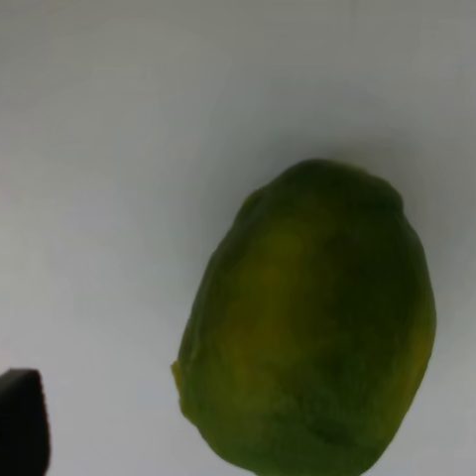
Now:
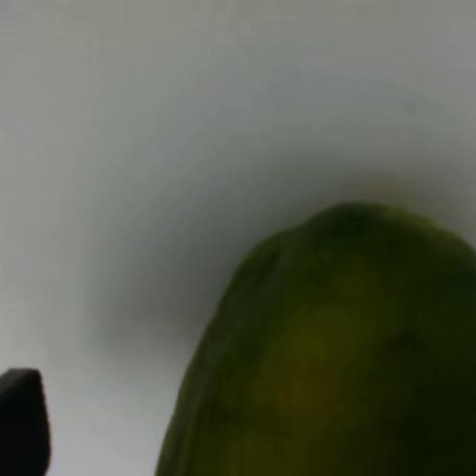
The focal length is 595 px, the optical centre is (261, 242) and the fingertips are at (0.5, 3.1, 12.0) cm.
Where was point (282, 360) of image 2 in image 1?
[257, 254]
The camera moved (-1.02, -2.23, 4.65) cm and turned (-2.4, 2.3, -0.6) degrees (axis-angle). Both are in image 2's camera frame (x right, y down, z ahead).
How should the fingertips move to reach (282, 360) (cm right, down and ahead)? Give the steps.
Match in image 1: (257, 254)
Lens distortion: small
With the camera's turn undone = (257, 254) rotated by (2.4, -2.3, 0.6) degrees = (233, 229)
Parallax in y = 229 - 360 = -131 px
Pixels from centre = 229 - 242 = -13 px
Depth = (focal length × move down - pixels from centre × move ahead) / parallax = (595 × (-2.23) - (-13) × 4.65) / (-131) = (-1326.85 - (-60.45)) / (-131) = -1266.4 / (-131) = 9.7 cm
Right of the camera = (x - centre x) × depth / focal length = (282 - 261) × 9.7 / 595 = 0.3 cm
Down from the camera = (y - centre y) × depth / focal length = (360 - 242) × 9.7 / 595 = 1.9 cm
Offset = (right, down, depth) - fingertips = (0.3, 1.9, 9.7) - (0.5, 3.1, 12.0) = (-0.2, -1.2, -2.3) cm
Between the fingers? no
